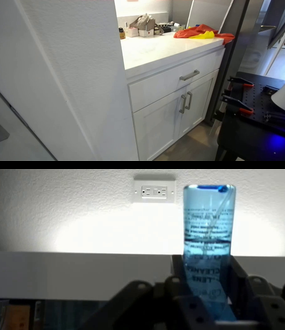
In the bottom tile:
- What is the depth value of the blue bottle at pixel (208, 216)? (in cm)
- Close to 14.0 cm.
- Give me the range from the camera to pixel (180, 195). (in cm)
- 59.6 cm.
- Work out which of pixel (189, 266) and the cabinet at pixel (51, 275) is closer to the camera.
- Going with pixel (189, 266).
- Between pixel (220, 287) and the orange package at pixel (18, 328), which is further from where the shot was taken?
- The orange package at pixel (18, 328) is farther.
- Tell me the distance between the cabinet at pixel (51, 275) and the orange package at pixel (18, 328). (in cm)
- Somewhere around 8.2 cm.
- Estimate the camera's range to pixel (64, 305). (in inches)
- Roughly 12.4 in from the viewpoint.
